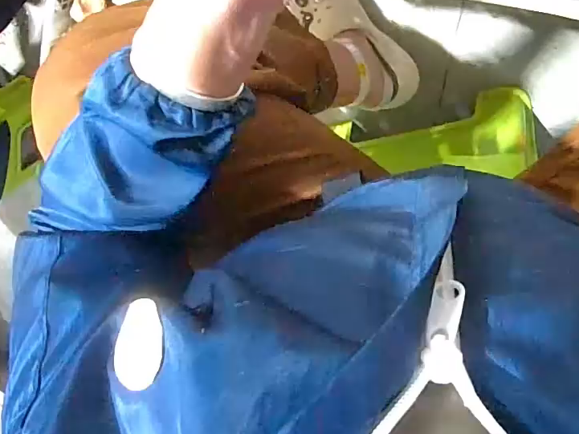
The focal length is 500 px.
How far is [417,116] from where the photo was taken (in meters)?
0.809

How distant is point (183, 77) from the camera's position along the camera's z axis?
0.234 m

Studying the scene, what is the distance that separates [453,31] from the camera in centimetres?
68.7

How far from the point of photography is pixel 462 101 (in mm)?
750

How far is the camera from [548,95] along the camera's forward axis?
0.701m
